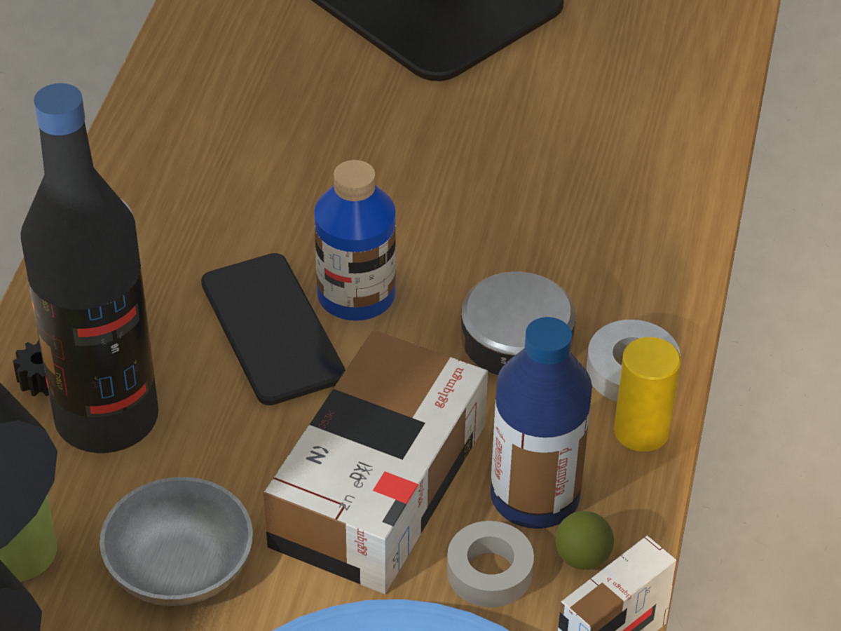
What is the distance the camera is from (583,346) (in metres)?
1.555

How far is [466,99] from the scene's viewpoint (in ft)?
5.729

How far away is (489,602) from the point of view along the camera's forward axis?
138.8 cm

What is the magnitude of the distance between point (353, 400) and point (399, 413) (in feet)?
0.112

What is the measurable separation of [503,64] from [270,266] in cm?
31.6

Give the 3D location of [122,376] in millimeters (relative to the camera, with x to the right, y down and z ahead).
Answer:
(-206, 42, 1429)

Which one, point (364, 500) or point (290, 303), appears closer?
point (364, 500)

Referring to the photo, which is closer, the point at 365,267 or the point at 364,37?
the point at 365,267

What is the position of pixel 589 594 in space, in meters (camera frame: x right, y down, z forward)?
(0.107, 0.177, 1.311)

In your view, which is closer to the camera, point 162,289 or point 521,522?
point 521,522

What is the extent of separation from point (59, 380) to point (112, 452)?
0.254 feet

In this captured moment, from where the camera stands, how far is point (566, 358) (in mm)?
1348

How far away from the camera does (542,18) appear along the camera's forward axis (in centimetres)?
180.8

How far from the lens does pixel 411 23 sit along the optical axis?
5.903ft

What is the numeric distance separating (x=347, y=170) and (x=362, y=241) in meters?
0.053

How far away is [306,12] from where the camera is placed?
5.982ft

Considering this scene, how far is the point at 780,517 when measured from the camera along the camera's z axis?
8.501ft
